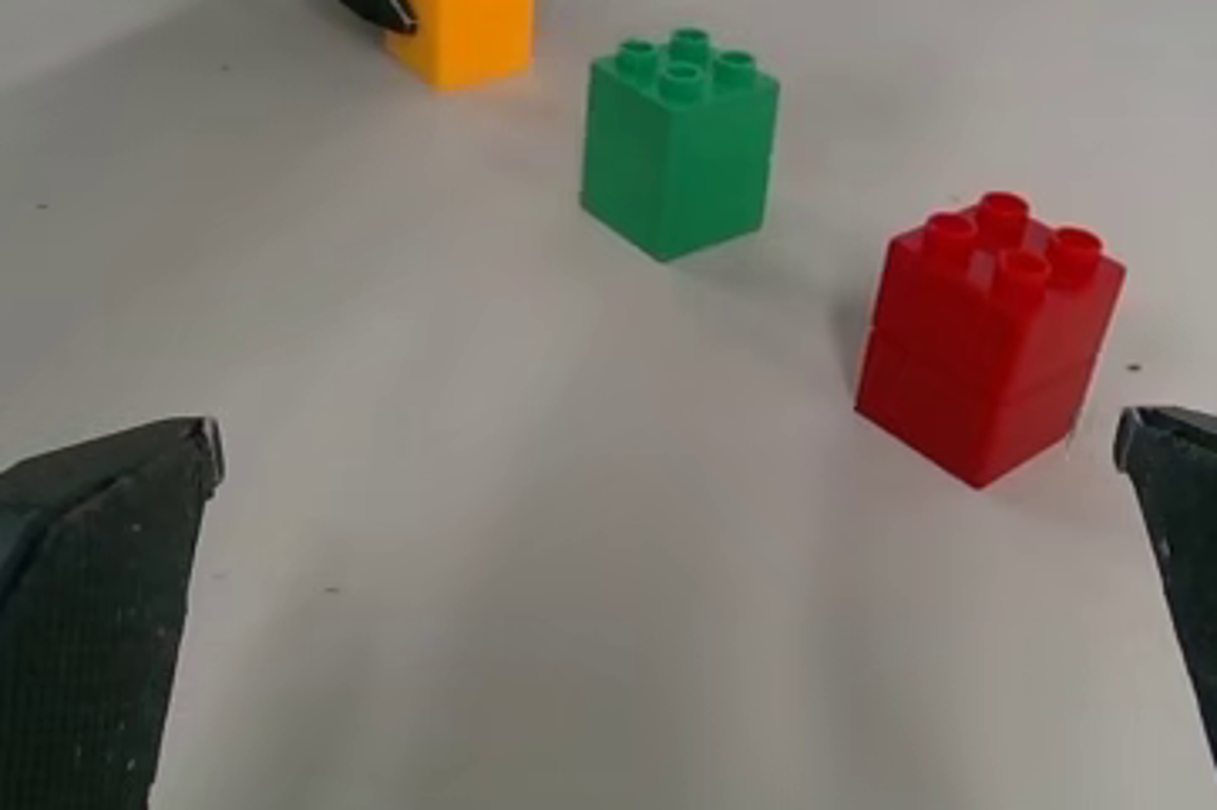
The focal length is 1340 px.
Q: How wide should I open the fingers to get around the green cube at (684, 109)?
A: 4.4 cm
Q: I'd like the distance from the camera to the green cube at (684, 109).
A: 29.0 cm
